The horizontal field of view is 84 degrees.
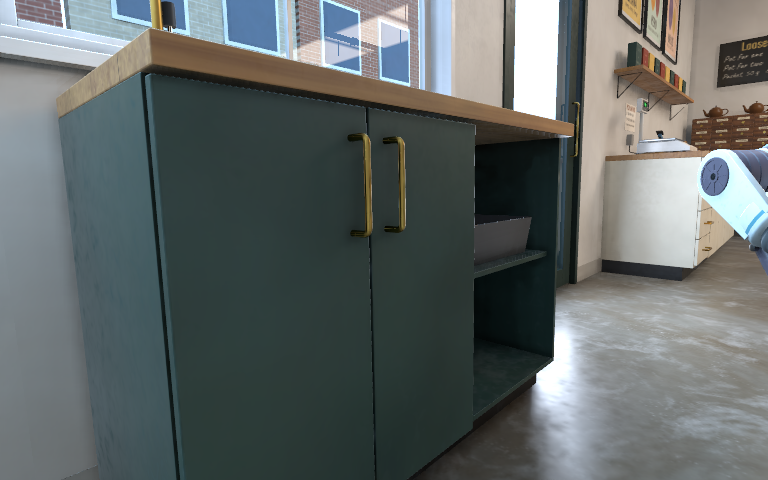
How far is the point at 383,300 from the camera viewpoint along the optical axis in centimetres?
80.8

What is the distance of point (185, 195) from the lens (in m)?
0.532

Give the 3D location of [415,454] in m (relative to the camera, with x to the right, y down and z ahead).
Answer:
(0.067, 0.458, 0.918)

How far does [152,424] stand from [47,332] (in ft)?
1.466

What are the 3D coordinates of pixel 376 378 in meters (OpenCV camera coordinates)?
(-0.014, 0.261, 0.811)

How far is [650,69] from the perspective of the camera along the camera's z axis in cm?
328.2

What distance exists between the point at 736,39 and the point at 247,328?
6.694 m

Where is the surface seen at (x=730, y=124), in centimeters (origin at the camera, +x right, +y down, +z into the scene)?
(398.8, -132.9, 494.8)

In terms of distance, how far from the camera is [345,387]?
2.475 ft

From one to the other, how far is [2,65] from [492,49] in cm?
181.9

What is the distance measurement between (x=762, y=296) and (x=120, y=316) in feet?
10.952

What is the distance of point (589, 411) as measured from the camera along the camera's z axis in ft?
4.440

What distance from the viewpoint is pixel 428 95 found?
0.830 metres

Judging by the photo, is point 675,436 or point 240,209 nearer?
point 240,209

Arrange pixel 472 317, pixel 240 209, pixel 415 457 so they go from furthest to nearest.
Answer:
pixel 472 317
pixel 415 457
pixel 240 209

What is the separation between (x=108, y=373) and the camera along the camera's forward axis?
2.534 ft

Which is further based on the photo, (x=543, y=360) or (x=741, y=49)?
(x=741, y=49)

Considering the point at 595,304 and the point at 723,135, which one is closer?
the point at 595,304

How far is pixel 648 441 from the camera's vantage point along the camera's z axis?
1193 millimetres

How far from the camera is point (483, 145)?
5.180ft

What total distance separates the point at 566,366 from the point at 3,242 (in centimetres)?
175.0

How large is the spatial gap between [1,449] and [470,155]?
1132mm

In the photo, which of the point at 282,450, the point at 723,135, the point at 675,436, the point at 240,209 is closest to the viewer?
the point at 240,209
